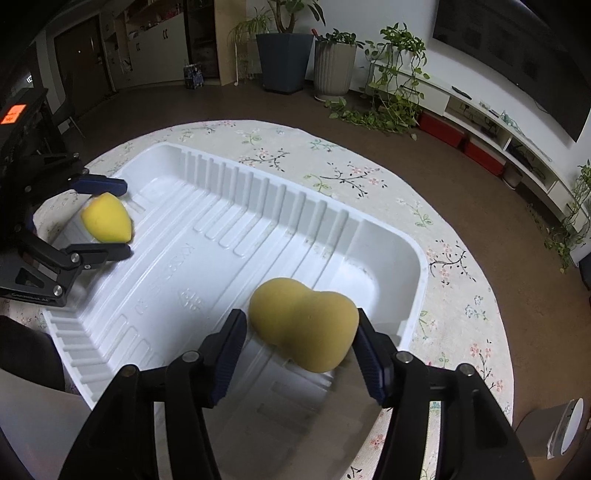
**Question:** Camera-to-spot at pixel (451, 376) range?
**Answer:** 61mm.

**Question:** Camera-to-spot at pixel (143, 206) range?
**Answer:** 175mm.

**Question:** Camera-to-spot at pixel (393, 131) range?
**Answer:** 1161mm.

